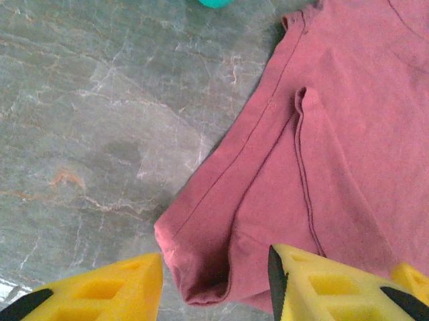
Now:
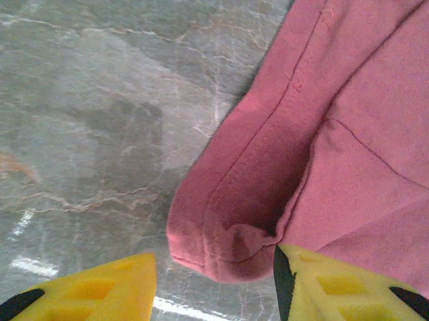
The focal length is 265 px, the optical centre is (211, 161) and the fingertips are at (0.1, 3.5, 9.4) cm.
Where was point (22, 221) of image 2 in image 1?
[69, 213]
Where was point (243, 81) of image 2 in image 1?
[218, 138]
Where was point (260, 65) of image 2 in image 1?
[229, 129]
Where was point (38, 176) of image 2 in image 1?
[84, 186]
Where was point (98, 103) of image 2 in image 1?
[127, 144]
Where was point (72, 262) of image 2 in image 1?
[95, 245]
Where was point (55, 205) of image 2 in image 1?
[91, 205]
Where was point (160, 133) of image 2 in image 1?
[163, 166]
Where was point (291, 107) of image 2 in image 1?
[245, 160]
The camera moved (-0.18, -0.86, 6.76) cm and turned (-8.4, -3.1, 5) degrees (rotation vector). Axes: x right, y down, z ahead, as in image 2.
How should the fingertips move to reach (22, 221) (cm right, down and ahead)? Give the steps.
In image 1: (69, 213)
Lens distortion: small
With the camera's turn undone = (69, 213) rotated by (8.4, 3.1, -5) degrees = (93, 184)
Shift in x = 93 - 22 = 71 px
Pixels from centre = 93 - 211 = -118 px
Depth = (focal length × move right - pixels from centre × move ahead) / shift = (265 × (-0.18) - (-118) × 6.76) / 71 = (-47.7 - (-797.68)) / 71 = 749.98 / 71 = 10.6 cm
Right of the camera = (x - centre x) × depth / focal length = (22 - 211) × 10.6 / 265 = -7.6 cm
Down from the camera = (y - centre y) × depth / focal length = (221 - 161) × 10.6 / 265 = 2.4 cm
Offset = (right, down, depth) - fingertips = (-7.6, 2.4, 10.6) - (0.1, 3.5, 9.4) = (-7.7, -1.1, 1.2) cm
Between the fingers? no
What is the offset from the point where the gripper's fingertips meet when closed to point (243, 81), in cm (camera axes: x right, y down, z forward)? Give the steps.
In image 1: (218, 138)
Lens distortion: small
With the camera's turn undone = (218, 138) rotated by (8.4, 3.1, -5) degrees = (229, 97)
Shift in y = 97 - 81 = 16 px
Pixels from centre = 97 - 161 = -64 px
Depth = (focal length × move down - pixels from centre × move ahead) / shift = (265 × (-0.86) - (-64) × 6.76) / 16 = (-227.9 - (-432.64)) / 16 = 204.74 / 16 = 12.8 cm
Right of the camera = (x - centre x) × depth / focal length = (243 - 211) × 12.8 / 265 = 1.5 cm
Down from the camera = (y - centre y) × depth / focal length = (81 - 161) × 12.8 / 265 = -3.9 cm
Offset = (right, down, depth) - fingertips = (1.5, -3.9, 12.8) - (0.1, 3.5, 9.4) = (1.4, -7.4, 3.4) cm
Between the fingers? no
